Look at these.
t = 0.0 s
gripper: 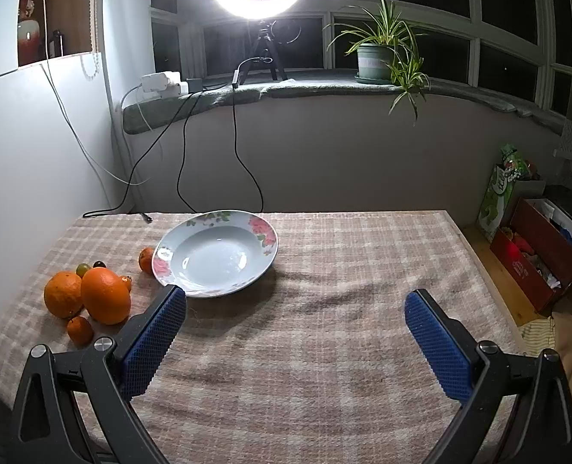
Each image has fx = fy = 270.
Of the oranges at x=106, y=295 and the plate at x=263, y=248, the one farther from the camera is the plate.
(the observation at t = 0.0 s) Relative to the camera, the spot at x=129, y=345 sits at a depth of 6.9 centimeters.
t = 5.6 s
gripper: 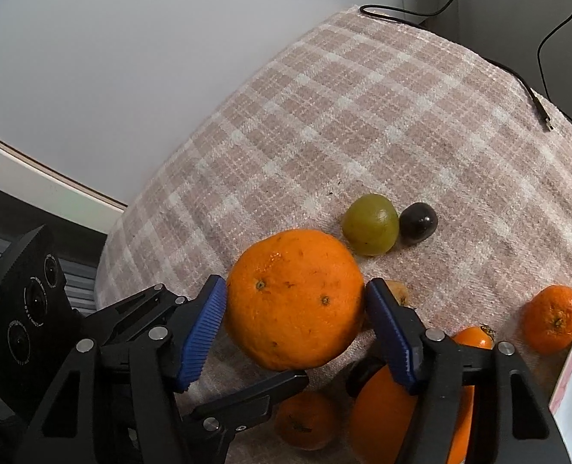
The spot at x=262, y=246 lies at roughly 13.0 centimeters from the camera.
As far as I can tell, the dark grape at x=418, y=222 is 13.2 centimeters from the camera.
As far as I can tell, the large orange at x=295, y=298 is 10.8 centimeters from the camera.
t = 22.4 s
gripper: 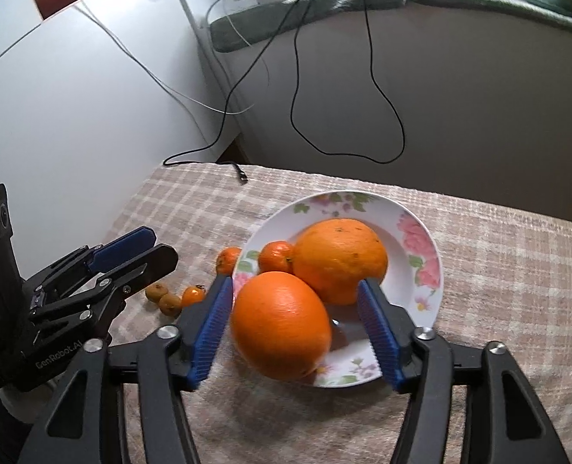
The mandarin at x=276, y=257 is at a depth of 22.5 centimeters.
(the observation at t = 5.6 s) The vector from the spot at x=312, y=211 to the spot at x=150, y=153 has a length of 19.1 centimeters.
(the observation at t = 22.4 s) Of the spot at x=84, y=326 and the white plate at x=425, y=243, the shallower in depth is the spot at x=84, y=326.
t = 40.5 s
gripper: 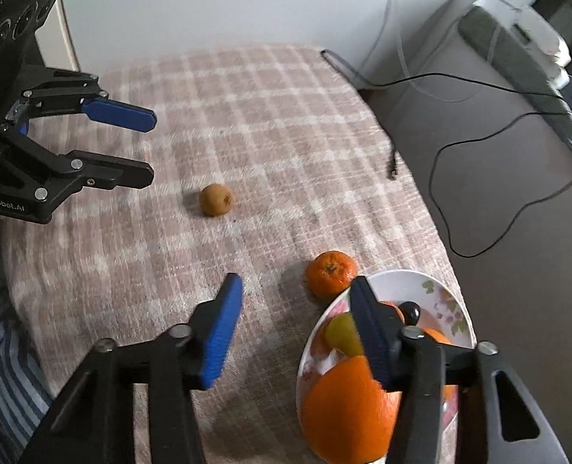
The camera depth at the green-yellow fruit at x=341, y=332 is 16.2 centimeters.
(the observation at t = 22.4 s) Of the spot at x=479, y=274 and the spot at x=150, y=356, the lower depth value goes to the spot at x=150, y=356.
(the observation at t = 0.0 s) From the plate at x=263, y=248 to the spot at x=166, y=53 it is 118.1 centimeters.
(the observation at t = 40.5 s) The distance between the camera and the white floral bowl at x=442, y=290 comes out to 20.7 centimeters.
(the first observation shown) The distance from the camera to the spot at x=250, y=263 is 35.5 centimeters.
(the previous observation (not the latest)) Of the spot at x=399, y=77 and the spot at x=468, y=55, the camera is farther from the spot at x=399, y=77.
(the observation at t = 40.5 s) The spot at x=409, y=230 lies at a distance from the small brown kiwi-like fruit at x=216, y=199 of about 19.5 centimeters.
